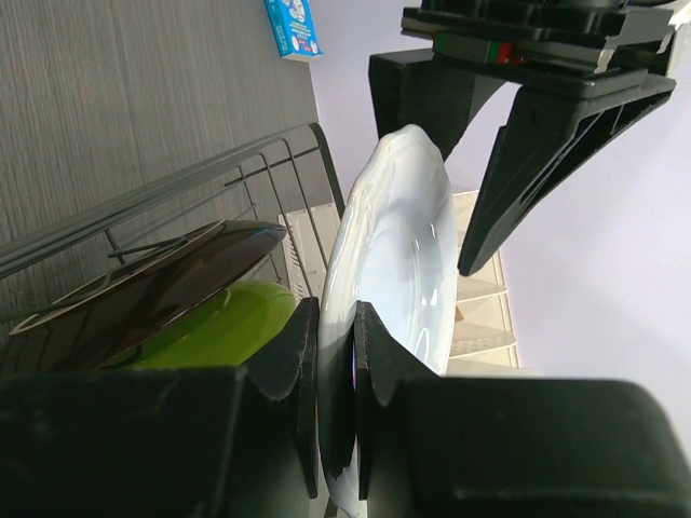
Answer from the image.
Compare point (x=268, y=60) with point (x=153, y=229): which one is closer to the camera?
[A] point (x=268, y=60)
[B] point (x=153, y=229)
[B]
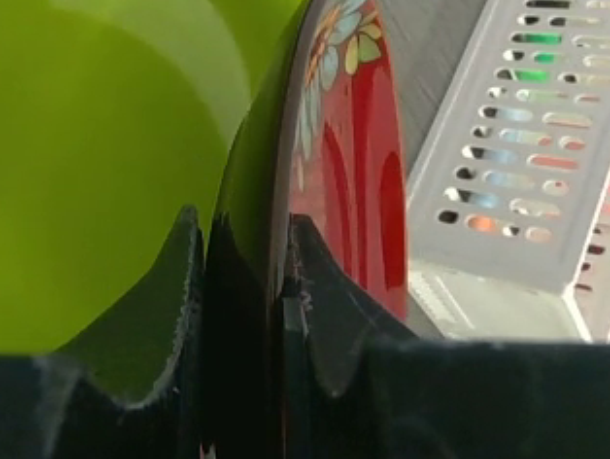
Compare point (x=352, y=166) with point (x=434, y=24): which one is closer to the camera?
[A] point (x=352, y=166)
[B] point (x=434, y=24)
[A]
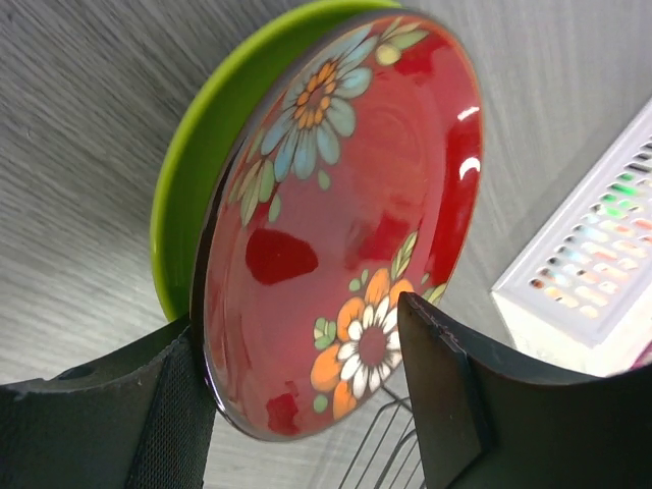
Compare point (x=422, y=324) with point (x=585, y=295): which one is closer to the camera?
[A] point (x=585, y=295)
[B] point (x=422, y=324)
[B]
